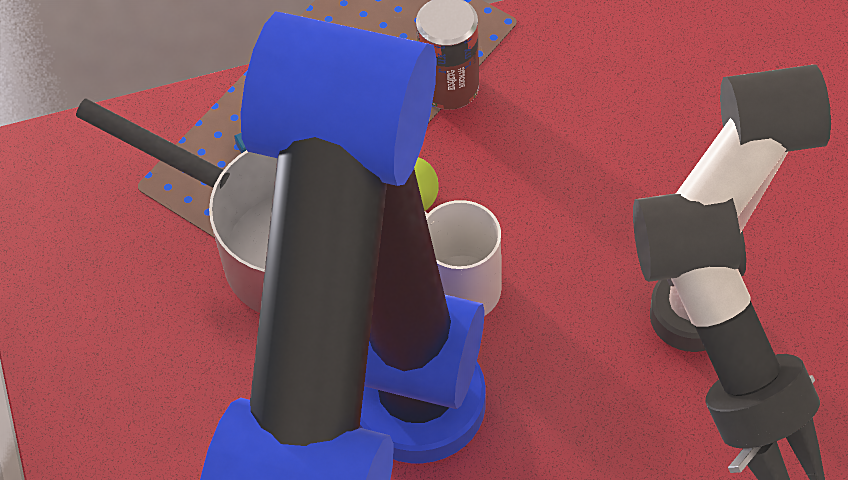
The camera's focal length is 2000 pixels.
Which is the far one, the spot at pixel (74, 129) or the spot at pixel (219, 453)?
the spot at pixel (74, 129)
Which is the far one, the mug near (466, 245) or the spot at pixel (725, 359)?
the mug near (466, 245)
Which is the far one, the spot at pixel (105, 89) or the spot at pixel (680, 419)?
the spot at pixel (105, 89)
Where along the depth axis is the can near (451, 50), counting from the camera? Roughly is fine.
7 ft
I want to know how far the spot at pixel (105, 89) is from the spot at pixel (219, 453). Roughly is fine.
5 ft
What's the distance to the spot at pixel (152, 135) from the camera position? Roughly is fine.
7 ft
